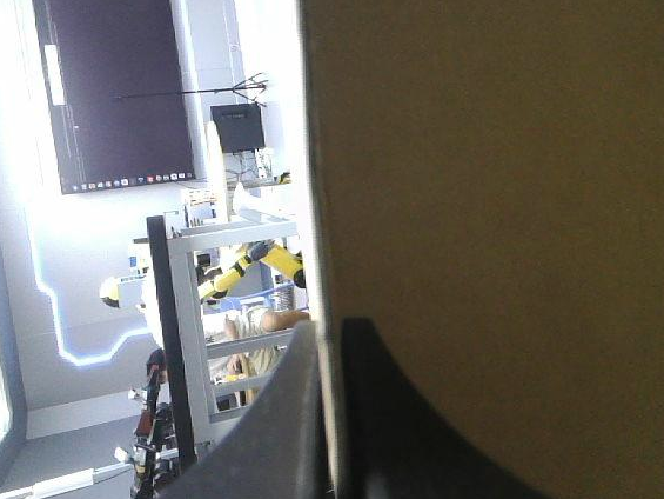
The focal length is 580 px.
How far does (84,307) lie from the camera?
4869mm

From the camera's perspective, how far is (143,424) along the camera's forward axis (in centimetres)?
197.7

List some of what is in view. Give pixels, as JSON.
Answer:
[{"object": "wall", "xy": [511, 193]}]

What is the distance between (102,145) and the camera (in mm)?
4733

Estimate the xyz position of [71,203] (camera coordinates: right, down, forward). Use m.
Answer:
(-2.128, -0.383, 4.754)

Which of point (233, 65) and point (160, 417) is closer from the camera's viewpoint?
point (160, 417)

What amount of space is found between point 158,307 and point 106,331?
11.230 feet

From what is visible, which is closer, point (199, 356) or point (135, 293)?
point (199, 356)

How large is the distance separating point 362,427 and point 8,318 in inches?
210.65

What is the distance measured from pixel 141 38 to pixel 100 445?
3265 mm

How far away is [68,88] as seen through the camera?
4620 millimetres

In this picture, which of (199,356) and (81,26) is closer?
(199,356)

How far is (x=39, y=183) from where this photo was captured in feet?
15.365

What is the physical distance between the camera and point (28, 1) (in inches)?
177.10

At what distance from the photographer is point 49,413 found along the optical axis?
4.910 meters

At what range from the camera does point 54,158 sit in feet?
15.345

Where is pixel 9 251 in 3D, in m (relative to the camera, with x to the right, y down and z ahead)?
(-2.574, 0.009, 4.697)

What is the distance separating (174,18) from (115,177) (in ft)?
4.630
